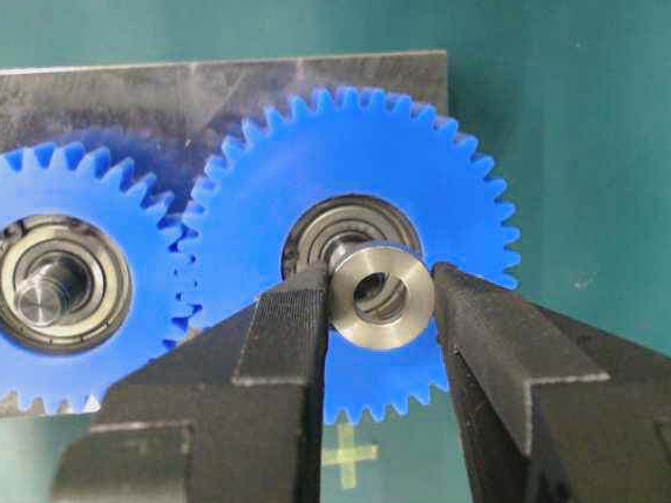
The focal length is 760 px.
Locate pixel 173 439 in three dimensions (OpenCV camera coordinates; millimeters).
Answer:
(-17, 20, 79)

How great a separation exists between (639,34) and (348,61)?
0.096 metres

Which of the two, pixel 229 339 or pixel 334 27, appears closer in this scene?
pixel 229 339

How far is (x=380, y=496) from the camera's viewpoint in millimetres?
273

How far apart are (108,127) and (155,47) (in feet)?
0.100

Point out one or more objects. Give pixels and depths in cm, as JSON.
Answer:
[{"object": "small metal washer", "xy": [379, 297], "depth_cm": 17.2}, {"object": "larger blue gear", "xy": [276, 183], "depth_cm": 17.5}]

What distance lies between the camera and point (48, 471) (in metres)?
0.254

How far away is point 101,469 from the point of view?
0.075 meters

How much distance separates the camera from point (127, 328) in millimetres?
181

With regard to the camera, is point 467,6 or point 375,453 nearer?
point 467,6

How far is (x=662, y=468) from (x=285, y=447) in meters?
0.038

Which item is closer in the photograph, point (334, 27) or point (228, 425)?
point (228, 425)

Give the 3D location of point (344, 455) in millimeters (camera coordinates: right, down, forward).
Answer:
(3, 71, 264)

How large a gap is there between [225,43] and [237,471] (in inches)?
6.72

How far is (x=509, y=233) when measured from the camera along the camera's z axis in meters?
0.184

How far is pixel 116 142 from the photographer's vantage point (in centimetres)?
20.7

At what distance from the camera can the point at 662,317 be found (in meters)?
0.266

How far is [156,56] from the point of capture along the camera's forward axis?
0.221 metres
